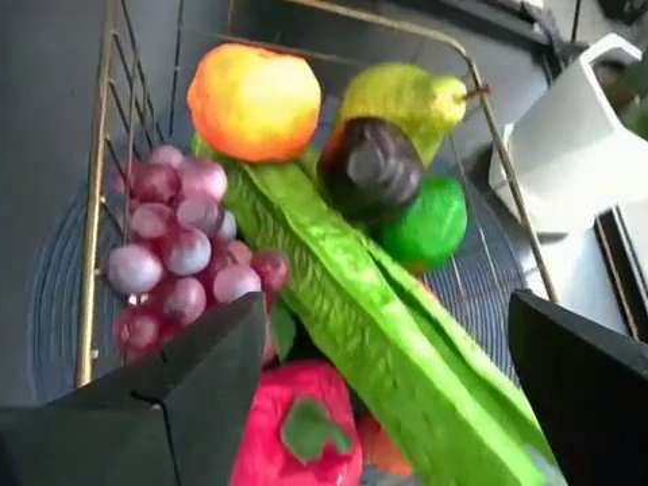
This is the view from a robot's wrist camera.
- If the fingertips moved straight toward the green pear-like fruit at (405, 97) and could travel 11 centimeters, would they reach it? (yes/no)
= no
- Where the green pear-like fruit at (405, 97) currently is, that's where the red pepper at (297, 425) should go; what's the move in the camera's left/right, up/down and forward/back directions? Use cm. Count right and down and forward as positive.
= [5.3, -16.0, 4.8]
